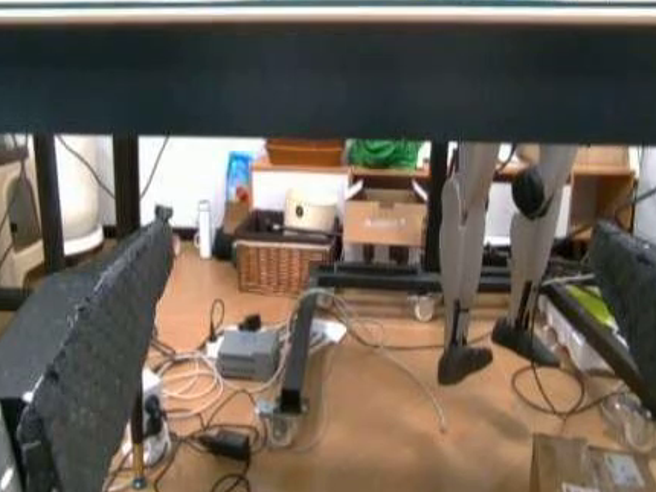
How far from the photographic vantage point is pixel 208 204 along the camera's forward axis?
8.113 ft

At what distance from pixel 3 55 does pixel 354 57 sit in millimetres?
169

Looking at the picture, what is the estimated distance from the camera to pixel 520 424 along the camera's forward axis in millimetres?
1403

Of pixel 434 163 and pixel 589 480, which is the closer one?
pixel 589 480

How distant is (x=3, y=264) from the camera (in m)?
1.935

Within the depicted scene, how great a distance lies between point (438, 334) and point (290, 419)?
0.779m

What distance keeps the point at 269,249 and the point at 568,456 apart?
1.374m

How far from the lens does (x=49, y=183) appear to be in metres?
1.652

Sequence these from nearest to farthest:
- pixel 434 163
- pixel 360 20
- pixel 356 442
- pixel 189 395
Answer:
1. pixel 360 20
2. pixel 356 442
3. pixel 189 395
4. pixel 434 163

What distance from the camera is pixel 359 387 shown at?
154.5cm

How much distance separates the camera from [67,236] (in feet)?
7.734

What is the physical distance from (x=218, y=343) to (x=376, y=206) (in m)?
0.771

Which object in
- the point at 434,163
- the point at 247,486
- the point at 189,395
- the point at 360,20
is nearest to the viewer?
the point at 360,20

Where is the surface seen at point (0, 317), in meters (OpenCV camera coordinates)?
(-1.246, 0.204, 1.874)

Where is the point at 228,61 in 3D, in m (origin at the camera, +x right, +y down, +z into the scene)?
(-0.046, -0.064, 0.225)

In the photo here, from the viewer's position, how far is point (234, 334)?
165.6 cm

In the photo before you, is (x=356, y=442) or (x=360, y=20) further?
(x=356, y=442)

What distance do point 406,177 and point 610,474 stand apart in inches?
58.58

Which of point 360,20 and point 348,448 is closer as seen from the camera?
point 360,20

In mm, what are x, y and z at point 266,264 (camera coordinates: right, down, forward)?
(-260, 54, 2104)

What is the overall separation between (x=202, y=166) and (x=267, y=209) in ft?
1.698

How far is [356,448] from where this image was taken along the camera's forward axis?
4.298ft

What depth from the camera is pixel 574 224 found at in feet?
7.736
